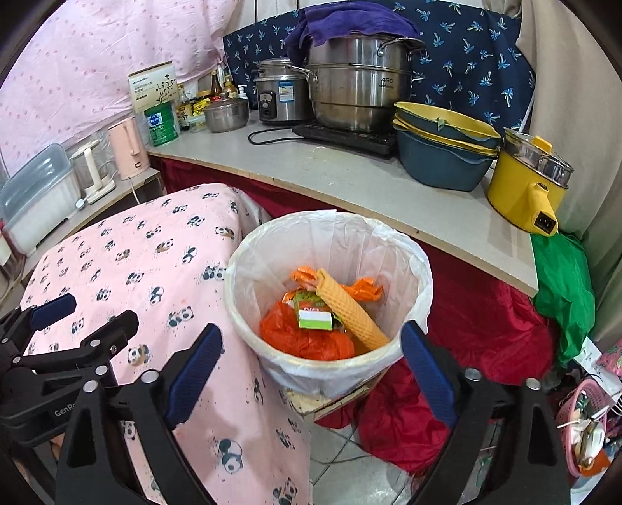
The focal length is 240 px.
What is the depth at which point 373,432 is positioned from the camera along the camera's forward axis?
24.66 inches

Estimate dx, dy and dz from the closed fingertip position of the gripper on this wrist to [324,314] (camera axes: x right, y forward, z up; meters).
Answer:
(0.012, 0.150, -0.026)

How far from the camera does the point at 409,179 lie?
43.9cm

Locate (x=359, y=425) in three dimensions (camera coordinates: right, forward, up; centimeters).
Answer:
(16.1, 67.2, -56.0)

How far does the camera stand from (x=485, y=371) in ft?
1.536

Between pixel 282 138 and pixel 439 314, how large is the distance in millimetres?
641

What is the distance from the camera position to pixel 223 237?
0.349 m

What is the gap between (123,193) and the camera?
0.628m

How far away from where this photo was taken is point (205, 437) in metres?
0.157

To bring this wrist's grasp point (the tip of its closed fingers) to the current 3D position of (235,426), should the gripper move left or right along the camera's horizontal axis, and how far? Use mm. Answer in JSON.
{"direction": "left", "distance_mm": 69}

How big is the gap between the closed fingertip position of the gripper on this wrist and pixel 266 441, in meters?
0.138

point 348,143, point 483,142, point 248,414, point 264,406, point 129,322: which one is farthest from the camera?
point 348,143

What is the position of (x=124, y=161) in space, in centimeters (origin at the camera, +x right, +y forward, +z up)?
(-73.8, 67.2, 39.2)

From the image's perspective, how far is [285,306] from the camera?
34.3cm

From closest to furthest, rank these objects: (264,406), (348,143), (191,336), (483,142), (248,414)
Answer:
1. (248,414)
2. (264,406)
3. (191,336)
4. (483,142)
5. (348,143)

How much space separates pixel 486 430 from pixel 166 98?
118.6 cm

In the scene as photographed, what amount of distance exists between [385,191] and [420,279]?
0.197m

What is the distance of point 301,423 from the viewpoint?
0.320 metres

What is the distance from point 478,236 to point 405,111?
0.838 feet

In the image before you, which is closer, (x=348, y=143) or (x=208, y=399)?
(x=208, y=399)

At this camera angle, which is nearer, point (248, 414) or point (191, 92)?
point (248, 414)

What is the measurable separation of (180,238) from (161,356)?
0.703ft

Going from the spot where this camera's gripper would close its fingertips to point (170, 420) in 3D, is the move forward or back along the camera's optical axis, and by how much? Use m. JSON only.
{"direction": "back", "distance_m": 0.075}

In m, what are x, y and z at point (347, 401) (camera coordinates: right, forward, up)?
(0.101, 0.614, -0.409)

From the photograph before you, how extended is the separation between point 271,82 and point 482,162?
2.232 ft

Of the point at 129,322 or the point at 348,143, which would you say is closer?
the point at 129,322

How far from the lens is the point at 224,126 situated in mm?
759
